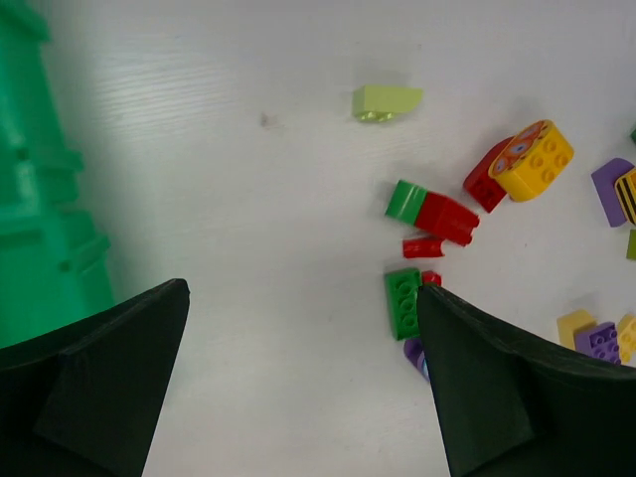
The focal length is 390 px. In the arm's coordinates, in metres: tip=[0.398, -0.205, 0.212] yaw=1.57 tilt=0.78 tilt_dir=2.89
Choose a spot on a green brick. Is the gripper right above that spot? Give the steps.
Green brick: pixel (402, 283)
Spot straight below the gripper: (255, 235)
Gap right in the picture ≈ 0.126 m
Gap up in the picture ≈ -0.043 m
Picture right, in the arm's axes = (cos(yaw), sin(yaw)) = (cos(1.57), sin(1.57)) = (0.001, 1.000)
Picture up, in the arm's axes = (-sin(yaw), cos(yaw)) = (-1.000, 0.001)
Move = gap right * picture right + gap up * picture up = 0.126 * (0.001, 1.000) + (-0.043) * (-1.000, 0.001) = (0.043, 0.126) m
Goal = tip + move = (0.398, -0.205) + (0.043, 0.126) = (0.441, -0.079) m
Length of the move = sqrt(0.043^2 + 0.126^2) = 0.133 m
Lined up (within 0.02 m)? 0.133 >= 0.02, so no
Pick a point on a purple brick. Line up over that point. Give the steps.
Purple brick: pixel (606, 176)
Spot straight below the gripper: (255, 235)
Gap right in the picture ≈ 0.329 m
Gap up in the picture ≈ 0.053 m
Picture right, in the arm's axes = (cos(yaw), sin(yaw)) = (cos(1.57), sin(1.57)) = (0.001, 1.000)
Picture up, in the arm's axes = (-sin(yaw), cos(yaw)) = (-1.000, 0.001)
Move = gap right * picture right + gap up * picture up = 0.329 * (0.001, 1.000) + 0.053 * (-1.000, 0.001) = (-0.053, 0.329) m
Goal = tip + move = (0.398, -0.205) + (-0.053, 0.329) = (0.345, 0.124) m
Length of the move = sqrt((-0.053)^2 + 0.329^2) = 0.333 m
Lined up before moving (within 0.02 m)? 0.333 >= 0.02, so no
